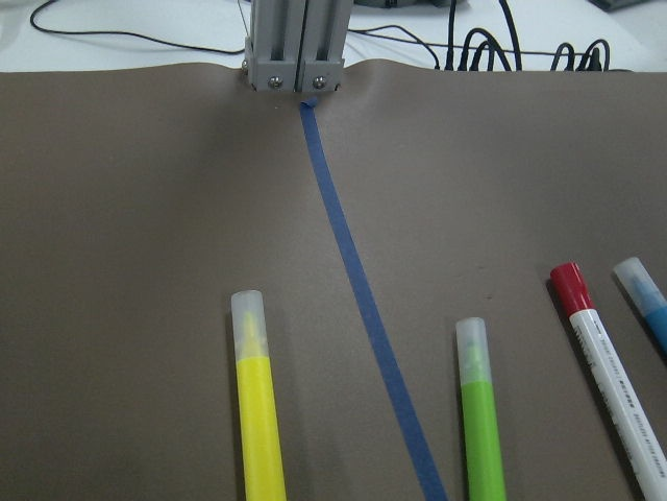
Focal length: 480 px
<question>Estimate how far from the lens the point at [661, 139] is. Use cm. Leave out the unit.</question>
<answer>41.0</answer>
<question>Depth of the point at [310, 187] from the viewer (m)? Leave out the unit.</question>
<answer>0.306</answer>
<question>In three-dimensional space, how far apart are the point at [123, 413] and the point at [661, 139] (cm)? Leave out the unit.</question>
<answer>45.3</answer>
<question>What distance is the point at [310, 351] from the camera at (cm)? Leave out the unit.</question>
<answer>24.1</answer>
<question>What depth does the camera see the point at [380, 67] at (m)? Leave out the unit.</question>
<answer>0.388</answer>
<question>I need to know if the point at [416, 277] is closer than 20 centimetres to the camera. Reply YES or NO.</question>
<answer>NO</answer>
